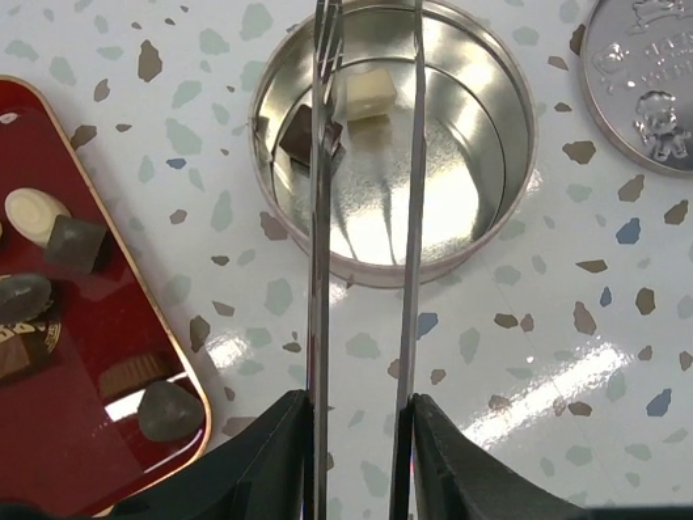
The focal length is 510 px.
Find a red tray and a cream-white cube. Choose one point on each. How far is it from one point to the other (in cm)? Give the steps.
Red tray: at (79, 459), depth ≈ 28.1 cm
Cream-white cube: at (368, 96), depth ≈ 28.6 cm
Difference in the image plane ≈ 25.9 cm
Depth difference = 28.6 - 28.1 = 0.5 cm
Straight-line distance = sqrt(difference in the image plane^2 + depth difference^2) = sqrt(25.9^2 + 0.5^2) = 25.9 cm
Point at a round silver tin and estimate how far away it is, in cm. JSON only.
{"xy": [484, 197], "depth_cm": 29.8}
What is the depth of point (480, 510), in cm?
6.7
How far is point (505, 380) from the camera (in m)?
0.295
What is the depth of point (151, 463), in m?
0.282
